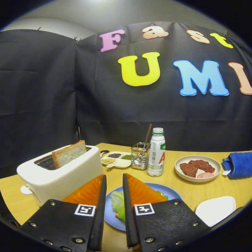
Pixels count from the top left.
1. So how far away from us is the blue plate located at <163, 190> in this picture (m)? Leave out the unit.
0.252
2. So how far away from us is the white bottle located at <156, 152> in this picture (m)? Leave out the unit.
0.359
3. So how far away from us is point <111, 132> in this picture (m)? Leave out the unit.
0.806
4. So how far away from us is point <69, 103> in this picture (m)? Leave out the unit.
0.817
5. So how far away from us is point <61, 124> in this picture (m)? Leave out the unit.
0.773
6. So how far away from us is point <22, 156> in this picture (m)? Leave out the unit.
0.486
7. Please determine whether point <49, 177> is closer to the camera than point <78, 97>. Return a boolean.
True
